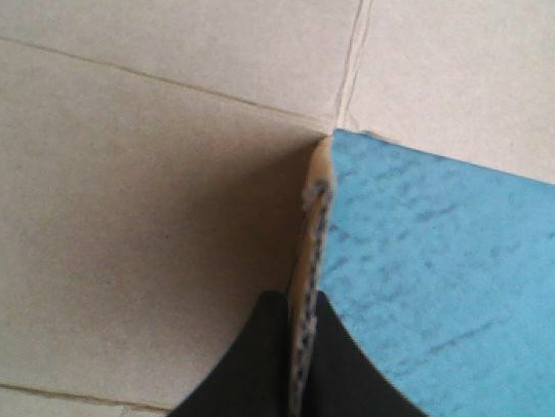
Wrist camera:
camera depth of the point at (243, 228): 6.3in
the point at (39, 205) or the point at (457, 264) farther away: the point at (457, 264)
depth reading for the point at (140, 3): 5.5in
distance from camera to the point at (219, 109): 5.9in
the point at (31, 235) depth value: 5.9in
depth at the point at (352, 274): 6.7in
